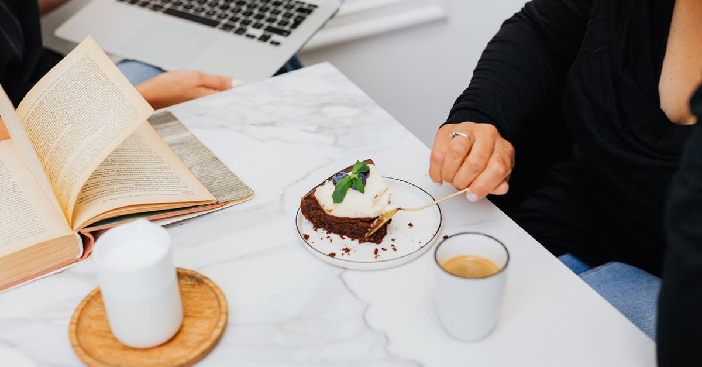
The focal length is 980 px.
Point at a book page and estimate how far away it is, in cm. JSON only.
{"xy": [80, 119], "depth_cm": 102.3}
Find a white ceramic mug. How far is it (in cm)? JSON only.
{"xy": [139, 284], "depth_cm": 84.5}
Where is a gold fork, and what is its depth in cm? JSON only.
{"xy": [393, 211], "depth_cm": 101.0}
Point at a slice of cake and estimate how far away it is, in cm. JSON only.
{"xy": [350, 202], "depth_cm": 100.1}
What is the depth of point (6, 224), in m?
1.001
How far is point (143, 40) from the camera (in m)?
1.604
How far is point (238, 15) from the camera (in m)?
1.652
